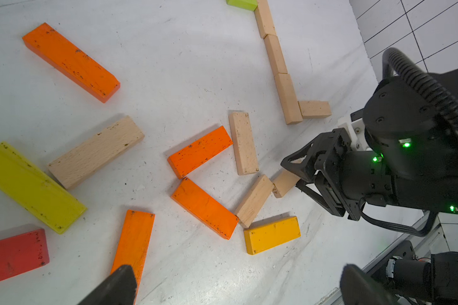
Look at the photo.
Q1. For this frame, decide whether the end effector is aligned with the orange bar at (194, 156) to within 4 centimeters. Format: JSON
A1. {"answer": false}

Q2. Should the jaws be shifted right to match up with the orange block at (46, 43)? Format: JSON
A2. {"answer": false}

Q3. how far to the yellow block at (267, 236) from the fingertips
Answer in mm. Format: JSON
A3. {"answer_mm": 217}

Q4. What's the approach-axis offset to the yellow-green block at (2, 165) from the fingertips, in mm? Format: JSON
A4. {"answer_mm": 98}

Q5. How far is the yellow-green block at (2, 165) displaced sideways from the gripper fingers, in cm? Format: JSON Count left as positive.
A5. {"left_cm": 19.8}

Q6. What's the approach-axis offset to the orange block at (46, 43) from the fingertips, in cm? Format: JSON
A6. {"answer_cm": 18.3}

